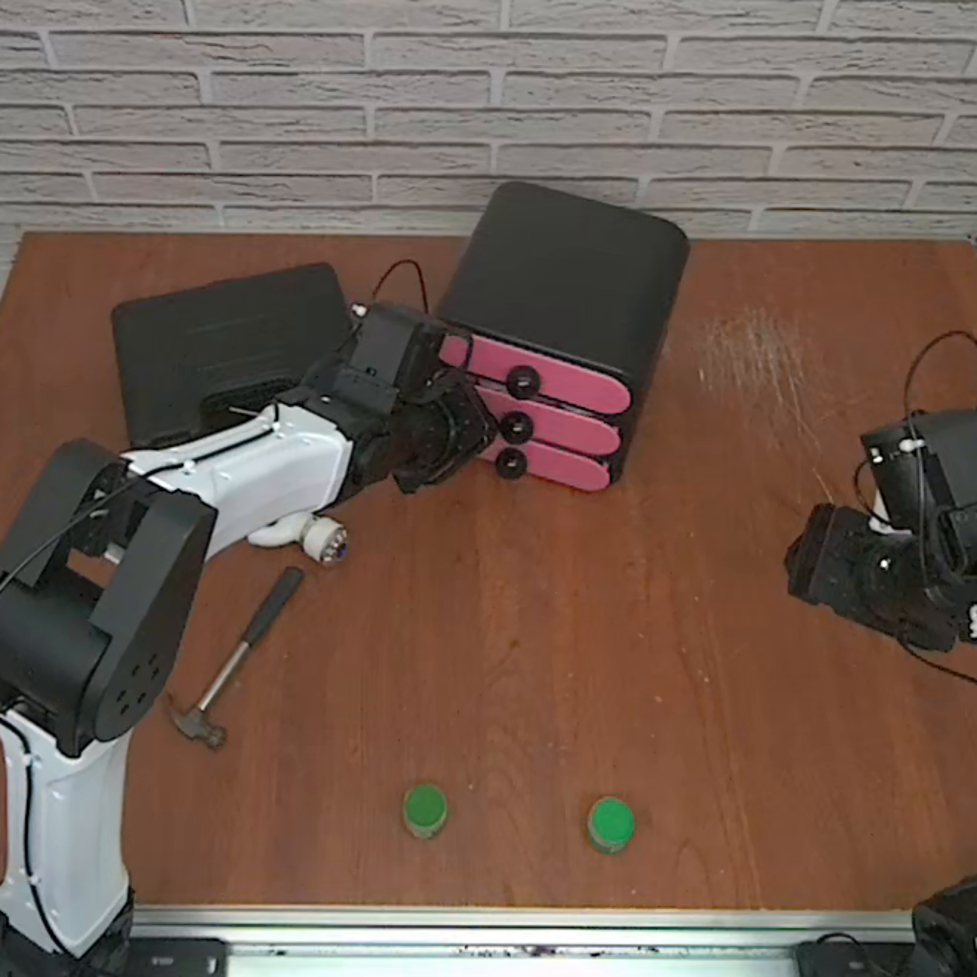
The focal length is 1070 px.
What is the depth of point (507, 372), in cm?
92.1
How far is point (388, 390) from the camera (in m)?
0.776
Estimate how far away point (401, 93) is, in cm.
112.2
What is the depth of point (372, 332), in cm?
78.2
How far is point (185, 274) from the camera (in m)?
1.215
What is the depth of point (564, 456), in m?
0.972
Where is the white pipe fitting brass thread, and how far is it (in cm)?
(326, 538), 94.8 cm
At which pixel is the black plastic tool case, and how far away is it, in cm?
(203, 338), 107.0 cm
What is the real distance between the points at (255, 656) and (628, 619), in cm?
32.5
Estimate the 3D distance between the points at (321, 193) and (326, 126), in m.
0.100
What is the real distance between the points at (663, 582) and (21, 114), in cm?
81.1
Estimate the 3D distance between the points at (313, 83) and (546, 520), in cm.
50.5
